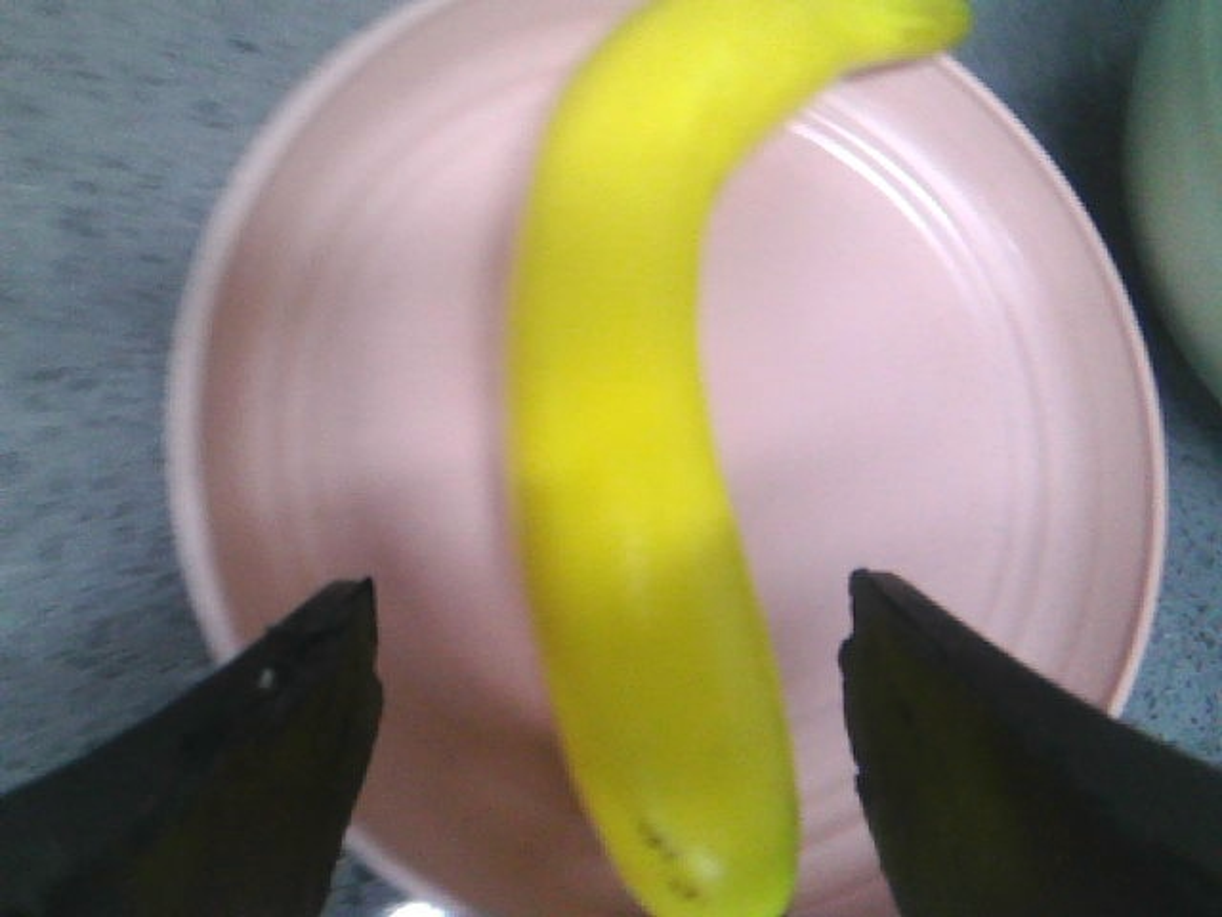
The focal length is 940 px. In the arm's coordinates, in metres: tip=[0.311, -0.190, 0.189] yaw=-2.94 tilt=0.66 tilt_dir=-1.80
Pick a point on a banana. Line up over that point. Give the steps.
Banana: at (663, 686)
Going straight down, the gripper lands at: (540, 677)
Offset right in the picture ~ 0.014 m
Offset up in the picture ~ 0.000 m
Picture right, in the arm's axes = (cos(yaw), sin(yaw)) = (cos(-2.94), sin(-2.94)) = (-0.980, -0.200)
Picture up, in the arm's axes = (-sin(yaw), cos(yaw)) = (0.200, -0.980)
Move = offset right * picture right + offset up * picture up = 0.014 * (-0.980, -0.200) + 0.000 * (0.200, -0.980) = (-0.014, -0.003) m
New position = tip + move = (0.311, -0.190) + (-0.014, -0.003) = (0.297, -0.193) m
Length of the move = sqrt((-0.014)**2 + (-0.003)**2) = 0.014 m
Lined up before moving (within 0.02 m)? 0.014 < 0.02, so yes
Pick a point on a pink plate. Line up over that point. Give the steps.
Pink plate: at (930, 386)
Going straight down, the gripper lands at: (540, 677)
Offset right in the picture ~ 0.097 m
Offset up in the picture ~ 0.065 m
Picture right, in the arm's axes = (cos(yaw), sin(yaw)) = (cos(-2.94), sin(-2.94)) = (-0.980, -0.200)
Picture up, in the arm's axes = (-sin(yaw), cos(yaw)) = (0.200, -0.980)
Move = offset right * picture right + offset up * picture up = 0.097 * (-0.980, -0.200) + 0.065 * (0.200, -0.980) = (-0.082, -0.083) m
New position = tip + move = (0.311, -0.190) + (-0.082, -0.083) = (0.229, -0.273) m
Length of the move = sqrt((-0.082)**2 + (-0.083)**2) = 0.117 m
Lined up before moving (within 0.02 m)? 0.117 >= 0.02, so no
